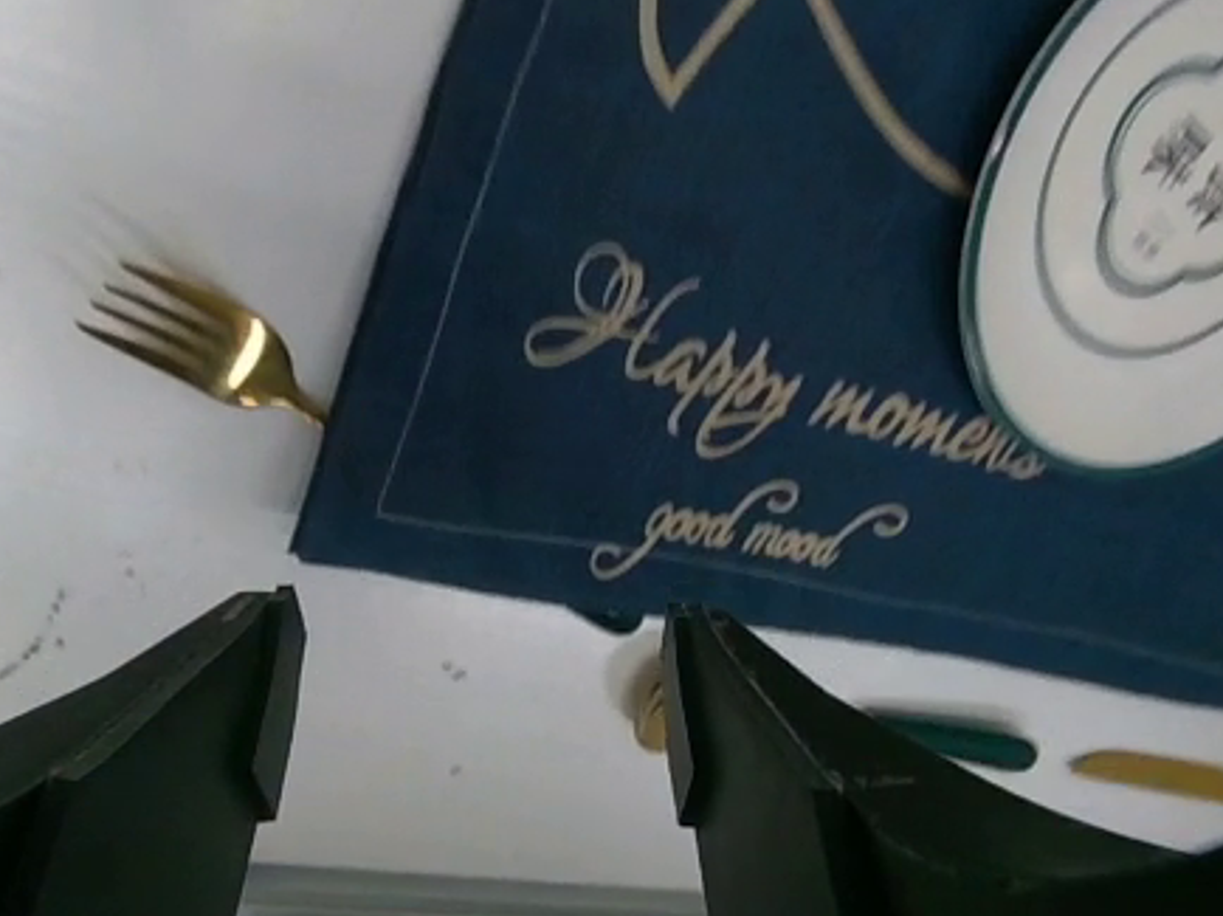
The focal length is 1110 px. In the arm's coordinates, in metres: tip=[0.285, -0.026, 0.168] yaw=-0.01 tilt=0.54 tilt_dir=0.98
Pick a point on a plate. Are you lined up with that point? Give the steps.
Plate: pixel (1199, 193)
Where the gripper would land: (307, 320)
Offset right in the image ≈ 0.279 m
Offset up in the image ≈ 0.021 m
Image right, in the arm's axes = (cos(yaw), sin(yaw)) = (cos(-0.01), sin(-0.01)) = (1.000, -0.010)
Image up, in the arm's axes = (-sin(yaw), cos(yaw)) = (0.010, 1.000)
Move = offset right × image right + offset up × image up = 0.279 × (1.000, -0.010) + 0.021 × (0.010, 1.000) = (0.279, 0.018) m
Goal = tip + move = (0.285, -0.026) + (0.279, 0.018) = (0.564, -0.008) m
Length of the move = √(0.279² + 0.018²) = 0.280 m
Lined up (within 0.02 m)? 0.280 ≥ 0.02, so no
